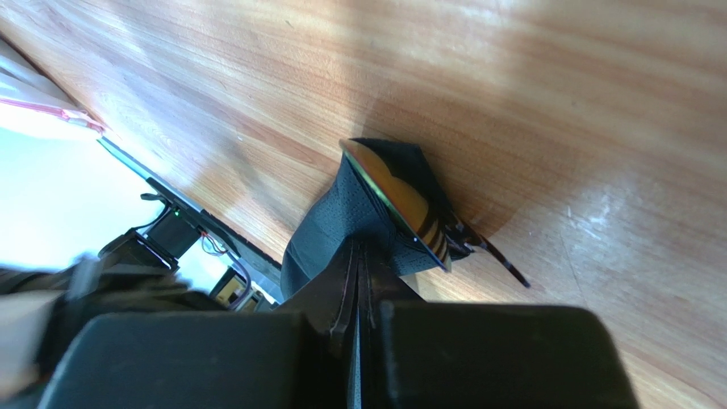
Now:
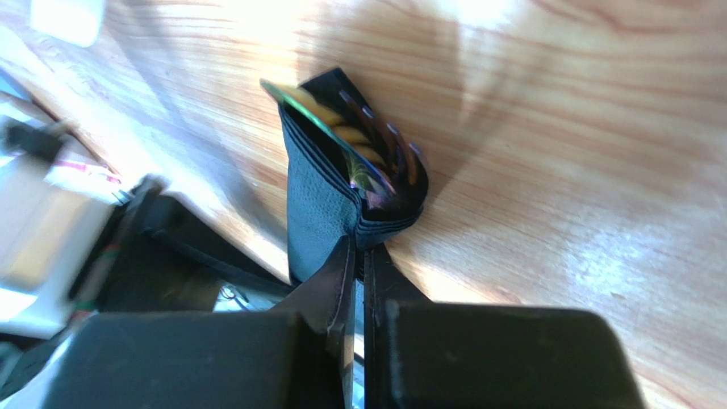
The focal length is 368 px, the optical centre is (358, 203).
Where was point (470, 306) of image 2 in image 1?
on the gripper
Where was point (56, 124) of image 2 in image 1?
[28, 63]
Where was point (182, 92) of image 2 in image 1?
[148, 24]
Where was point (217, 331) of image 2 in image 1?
on the gripper
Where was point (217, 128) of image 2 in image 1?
[192, 70]
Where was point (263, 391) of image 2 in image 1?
on the gripper
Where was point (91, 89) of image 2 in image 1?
[50, 20]
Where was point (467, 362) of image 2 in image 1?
on the gripper
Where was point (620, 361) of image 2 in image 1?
on the gripper
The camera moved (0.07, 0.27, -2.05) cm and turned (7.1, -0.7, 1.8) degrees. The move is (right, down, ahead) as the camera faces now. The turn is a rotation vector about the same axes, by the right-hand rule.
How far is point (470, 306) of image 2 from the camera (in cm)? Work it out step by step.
Match in image 1: it moves with the camera, so can't triangulate
Depth by eye ≈ 3.4 cm
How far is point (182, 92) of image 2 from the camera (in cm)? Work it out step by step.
Match in image 1: (148, 24)
Lens distortion: small
Without the rotation = (148, 24) rotated by (-7.1, 0.7, -1.8) degrees = (159, 85)
Disparity in x = 159 − 182 = -23 px
Pixels from centre = 159 − 358 = -199 px
Depth = (focal length × move right − pixels from centre × move ahead) ÷ disparity = (368 × 0.07 − (-199) × (-2.05)) ÷ (-23) = (25.76 − 407.95) ÷ (-23) = -382.19 ÷ (-23) = 16.6 cm
